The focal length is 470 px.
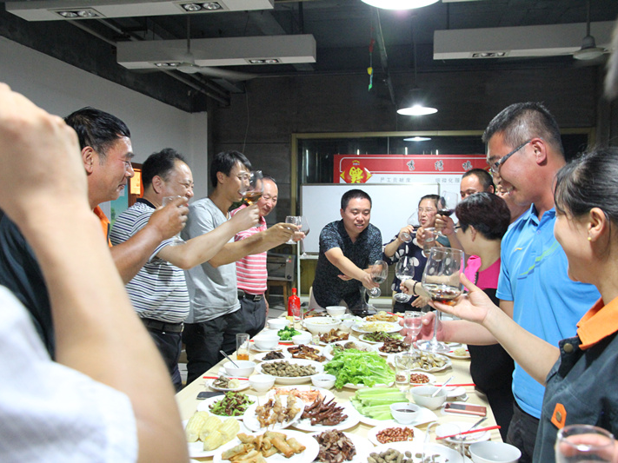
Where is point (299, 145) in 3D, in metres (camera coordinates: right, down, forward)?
(-0.17, -1.57, 8.55)

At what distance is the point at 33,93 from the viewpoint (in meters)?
5.24

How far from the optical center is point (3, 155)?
18.5 inches

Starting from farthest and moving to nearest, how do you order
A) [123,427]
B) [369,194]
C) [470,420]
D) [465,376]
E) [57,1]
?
1. [369,194]
2. [57,1]
3. [465,376]
4. [470,420]
5. [123,427]

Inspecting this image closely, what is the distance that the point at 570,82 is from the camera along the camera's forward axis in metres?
7.63

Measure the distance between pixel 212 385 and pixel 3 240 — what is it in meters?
1.25

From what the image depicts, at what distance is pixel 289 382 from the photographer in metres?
2.32

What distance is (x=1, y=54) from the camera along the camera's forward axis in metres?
4.88

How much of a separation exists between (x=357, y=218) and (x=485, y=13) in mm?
4131

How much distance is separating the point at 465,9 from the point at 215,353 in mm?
5762

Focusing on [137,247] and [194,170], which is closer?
[137,247]

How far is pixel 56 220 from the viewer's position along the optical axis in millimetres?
486

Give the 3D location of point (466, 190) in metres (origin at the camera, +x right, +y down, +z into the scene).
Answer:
(1.49, -0.39, 4.40)

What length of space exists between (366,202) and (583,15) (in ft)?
15.7

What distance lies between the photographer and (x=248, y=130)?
8.69 metres

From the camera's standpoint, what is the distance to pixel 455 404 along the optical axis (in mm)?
2018

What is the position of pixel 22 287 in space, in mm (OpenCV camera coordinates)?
(-775, 150, 1281)

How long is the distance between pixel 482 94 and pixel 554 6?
180 centimetres

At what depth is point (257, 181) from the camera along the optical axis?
3080 mm

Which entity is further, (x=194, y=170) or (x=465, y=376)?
(x=194, y=170)

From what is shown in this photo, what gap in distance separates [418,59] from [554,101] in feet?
7.70

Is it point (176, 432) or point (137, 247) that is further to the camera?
point (137, 247)

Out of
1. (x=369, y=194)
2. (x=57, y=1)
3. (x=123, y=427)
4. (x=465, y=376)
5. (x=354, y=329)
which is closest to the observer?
(x=123, y=427)
